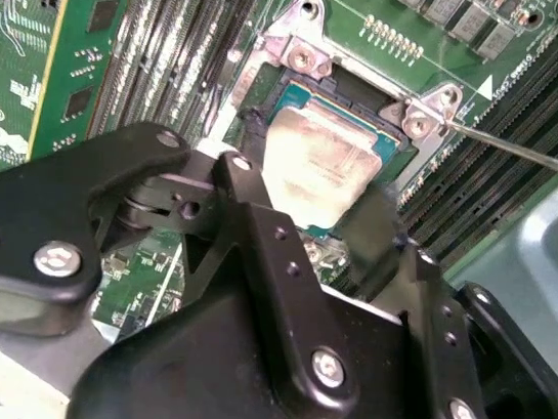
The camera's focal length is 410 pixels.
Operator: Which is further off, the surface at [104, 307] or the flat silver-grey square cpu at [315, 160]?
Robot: the surface at [104, 307]
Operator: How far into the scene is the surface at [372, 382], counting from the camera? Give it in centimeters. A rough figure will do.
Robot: 7 cm
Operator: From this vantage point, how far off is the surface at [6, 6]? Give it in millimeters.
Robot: 127 mm
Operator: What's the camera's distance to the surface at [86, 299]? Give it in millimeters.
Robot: 61 mm
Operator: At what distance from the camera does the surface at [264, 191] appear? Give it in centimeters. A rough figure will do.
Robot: 10 cm
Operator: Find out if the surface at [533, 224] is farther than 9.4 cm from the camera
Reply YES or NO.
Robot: YES
